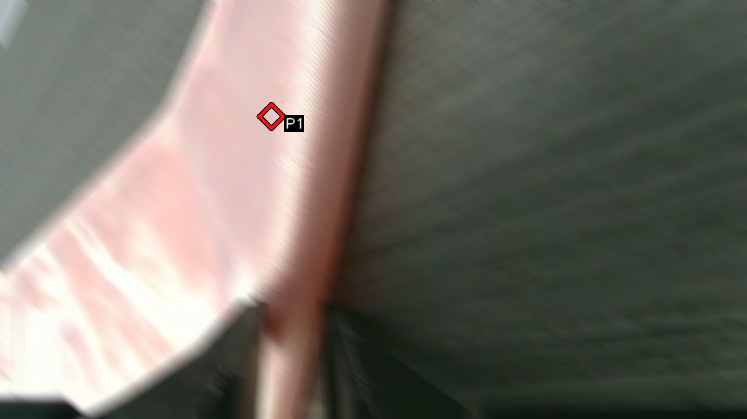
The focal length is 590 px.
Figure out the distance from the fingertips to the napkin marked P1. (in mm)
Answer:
approximately 52 millimetres
